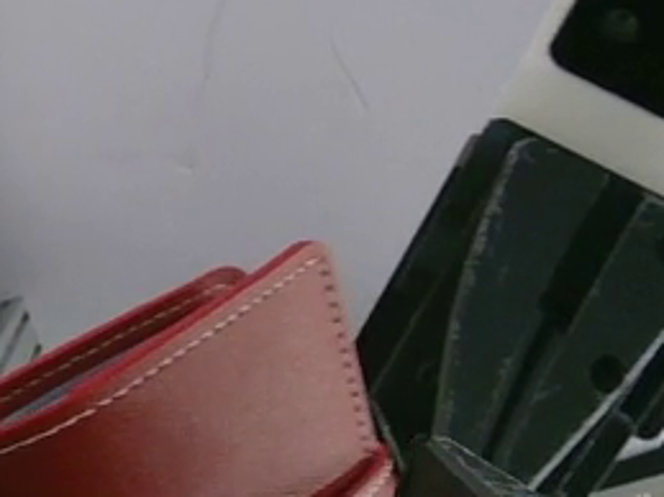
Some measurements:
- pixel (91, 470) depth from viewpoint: 140 millimetres.
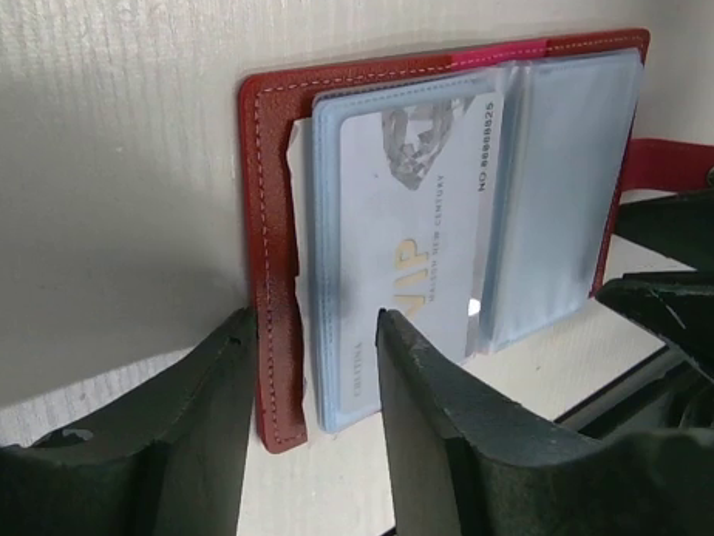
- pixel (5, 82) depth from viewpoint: 96 millimetres.
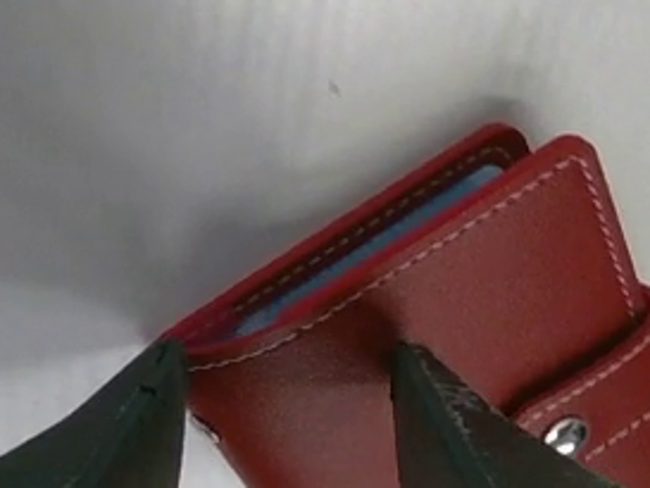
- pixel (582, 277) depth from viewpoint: 160 millimetres.
